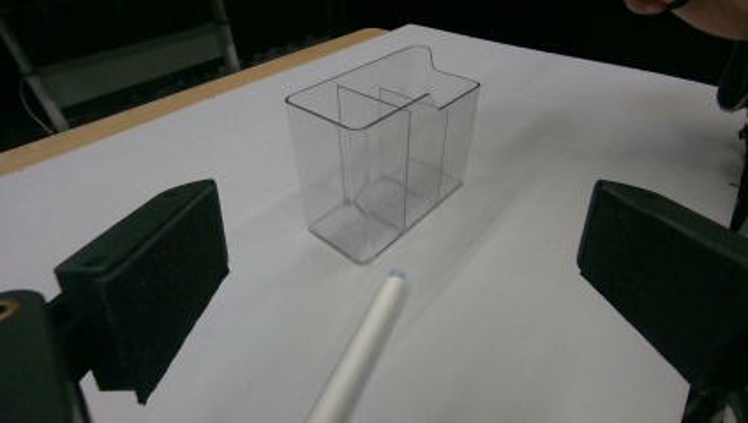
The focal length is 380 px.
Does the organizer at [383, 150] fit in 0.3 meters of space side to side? Yes.
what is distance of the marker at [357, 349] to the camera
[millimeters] I'd say 201 millimeters.
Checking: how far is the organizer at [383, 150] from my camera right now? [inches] The camera is 8.4 inches from the organizer at [383, 150].
